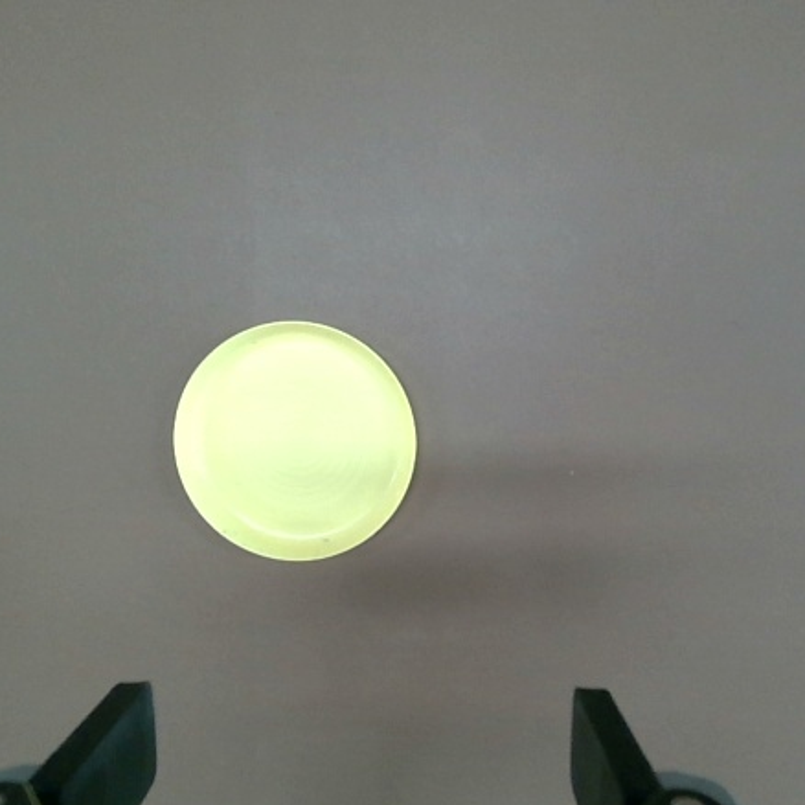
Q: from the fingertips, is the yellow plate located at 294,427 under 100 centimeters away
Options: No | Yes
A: Yes
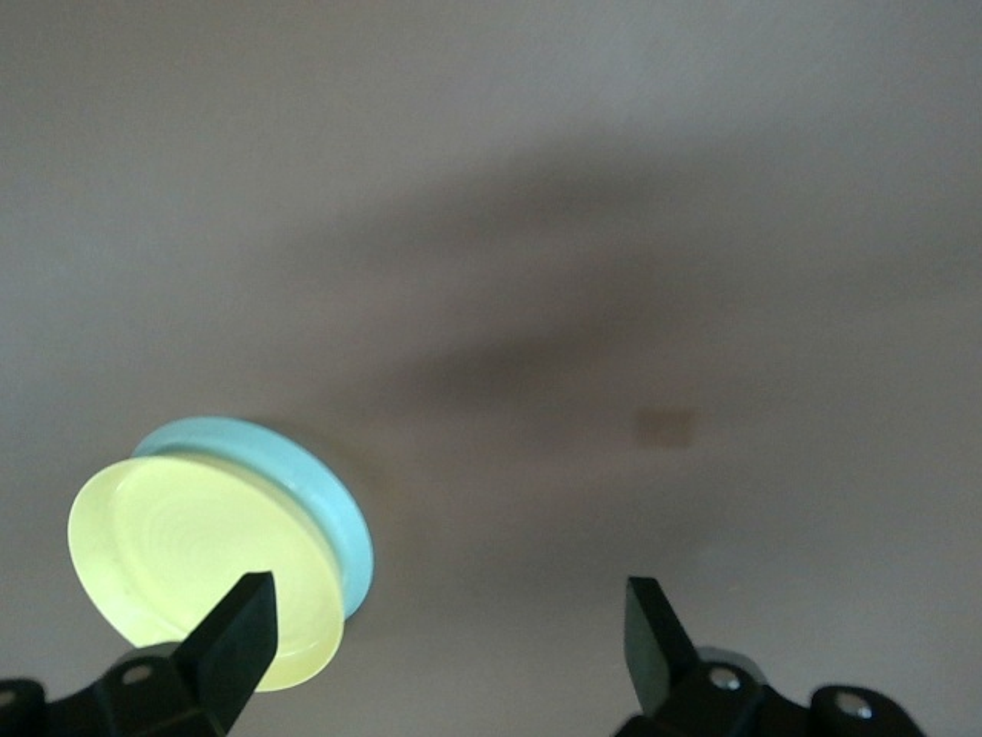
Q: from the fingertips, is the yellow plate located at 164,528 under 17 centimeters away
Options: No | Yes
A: No
